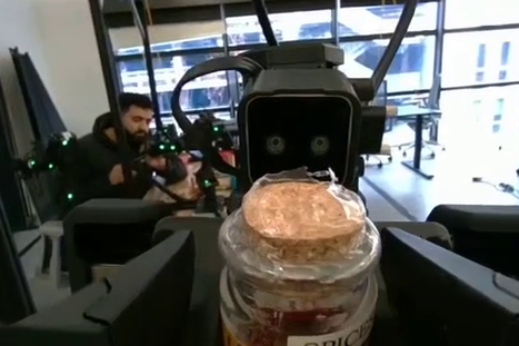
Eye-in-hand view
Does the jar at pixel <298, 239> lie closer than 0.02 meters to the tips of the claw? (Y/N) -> N
